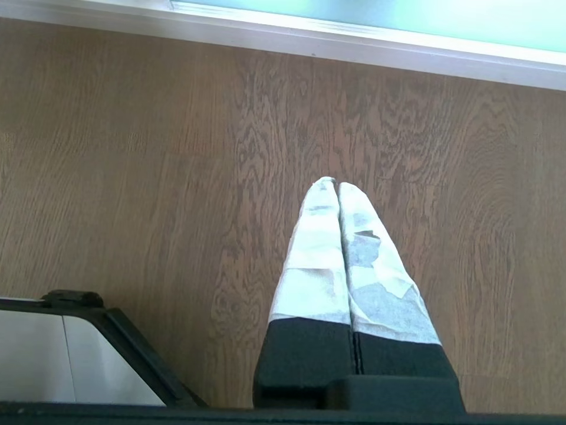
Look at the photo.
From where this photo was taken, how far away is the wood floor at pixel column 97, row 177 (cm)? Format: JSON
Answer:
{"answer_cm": 70.0}
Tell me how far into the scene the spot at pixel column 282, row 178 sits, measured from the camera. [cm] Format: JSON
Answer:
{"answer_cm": 69.9}
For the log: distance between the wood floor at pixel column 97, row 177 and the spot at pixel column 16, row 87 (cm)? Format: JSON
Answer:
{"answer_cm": 24.0}
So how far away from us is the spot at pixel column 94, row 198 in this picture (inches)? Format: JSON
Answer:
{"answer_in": 27.3}
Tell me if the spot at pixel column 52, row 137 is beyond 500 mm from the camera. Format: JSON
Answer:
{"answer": true}
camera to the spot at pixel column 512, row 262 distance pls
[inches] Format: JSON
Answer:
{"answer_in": 26.5}
